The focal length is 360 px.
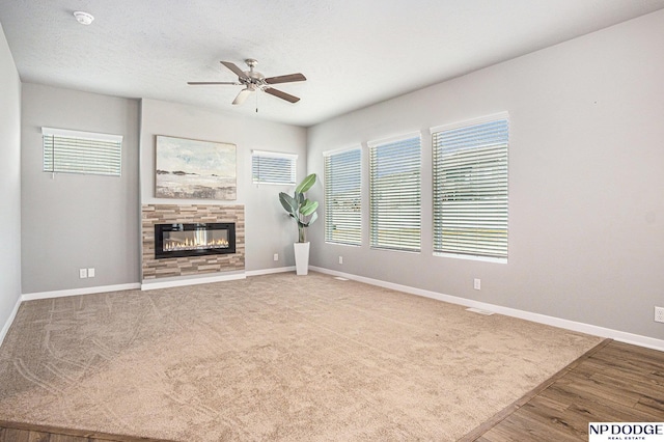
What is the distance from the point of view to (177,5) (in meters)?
3.03

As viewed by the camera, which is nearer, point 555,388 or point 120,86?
point 555,388

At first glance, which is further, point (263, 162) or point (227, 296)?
point (263, 162)

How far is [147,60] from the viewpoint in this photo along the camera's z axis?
413cm

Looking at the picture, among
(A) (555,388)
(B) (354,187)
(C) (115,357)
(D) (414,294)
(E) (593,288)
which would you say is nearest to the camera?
(A) (555,388)

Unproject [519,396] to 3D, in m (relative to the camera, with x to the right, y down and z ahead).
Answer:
(1.19, 1.12, 2.27)

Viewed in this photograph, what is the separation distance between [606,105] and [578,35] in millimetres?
764

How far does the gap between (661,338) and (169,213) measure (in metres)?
6.19

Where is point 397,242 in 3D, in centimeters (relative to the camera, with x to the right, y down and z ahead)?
(102, 33, 552)

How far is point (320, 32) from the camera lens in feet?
11.4

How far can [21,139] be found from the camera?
15.7ft

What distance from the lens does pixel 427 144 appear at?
4.98m

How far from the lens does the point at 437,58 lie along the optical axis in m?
4.04

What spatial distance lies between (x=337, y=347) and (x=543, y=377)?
157cm

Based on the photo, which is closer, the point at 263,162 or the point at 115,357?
the point at 115,357

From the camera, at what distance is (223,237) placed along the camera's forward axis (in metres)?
6.32

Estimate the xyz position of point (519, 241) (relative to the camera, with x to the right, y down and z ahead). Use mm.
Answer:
(2112, 228, 4012)

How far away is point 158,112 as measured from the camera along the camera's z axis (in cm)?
565

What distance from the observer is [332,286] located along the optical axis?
223 inches

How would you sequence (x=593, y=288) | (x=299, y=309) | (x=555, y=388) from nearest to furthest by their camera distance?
(x=555, y=388), (x=593, y=288), (x=299, y=309)

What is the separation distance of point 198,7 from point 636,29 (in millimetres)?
3881

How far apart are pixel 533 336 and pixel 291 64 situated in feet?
12.8

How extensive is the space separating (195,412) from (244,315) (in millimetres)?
2007
